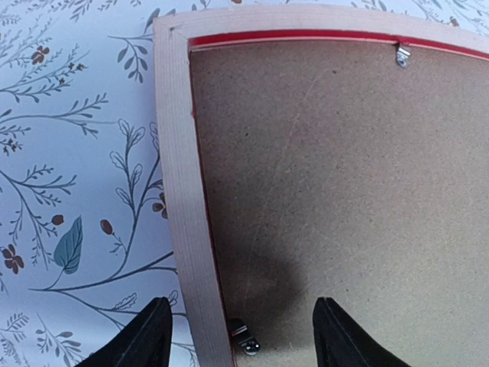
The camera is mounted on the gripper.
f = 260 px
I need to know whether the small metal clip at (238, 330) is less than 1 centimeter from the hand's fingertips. no
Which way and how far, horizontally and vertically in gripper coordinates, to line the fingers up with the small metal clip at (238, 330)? left 2 mm and down 28 mm
